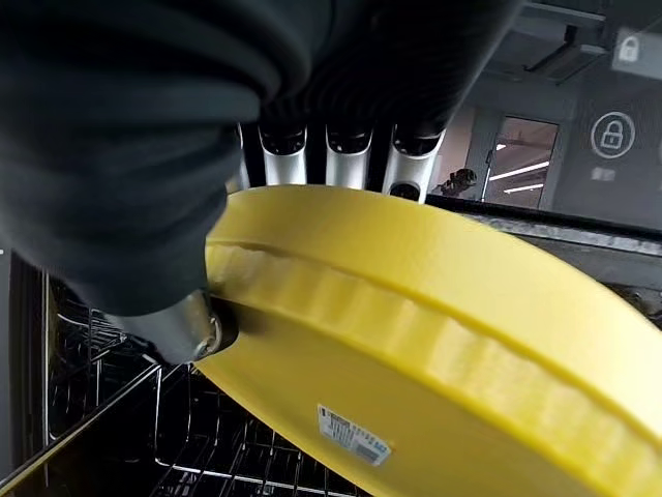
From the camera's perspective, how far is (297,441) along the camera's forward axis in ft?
0.670

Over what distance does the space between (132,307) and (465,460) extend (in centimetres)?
12.4

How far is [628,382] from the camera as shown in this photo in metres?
0.069

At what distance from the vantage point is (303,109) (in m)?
0.083

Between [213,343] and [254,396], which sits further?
[254,396]

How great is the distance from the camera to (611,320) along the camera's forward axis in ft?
0.245

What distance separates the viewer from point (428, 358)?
0.227 ft

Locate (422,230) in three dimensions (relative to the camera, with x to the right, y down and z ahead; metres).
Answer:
(0.026, -0.008, 0.080)

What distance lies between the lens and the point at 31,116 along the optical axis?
1.61 inches

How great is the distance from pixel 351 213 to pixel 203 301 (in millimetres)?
43

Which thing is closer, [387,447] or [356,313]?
[356,313]

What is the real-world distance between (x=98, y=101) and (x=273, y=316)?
0.186 feet

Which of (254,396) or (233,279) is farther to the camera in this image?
(254,396)

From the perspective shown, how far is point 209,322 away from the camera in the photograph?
8.6cm

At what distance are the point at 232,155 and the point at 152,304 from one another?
3.5 cm

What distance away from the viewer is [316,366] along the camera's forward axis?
0.120 m

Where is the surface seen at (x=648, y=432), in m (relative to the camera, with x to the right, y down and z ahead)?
(0.070, 0.035, 0.067)

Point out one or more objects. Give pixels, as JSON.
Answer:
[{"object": "yellow plate", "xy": [445, 343]}]
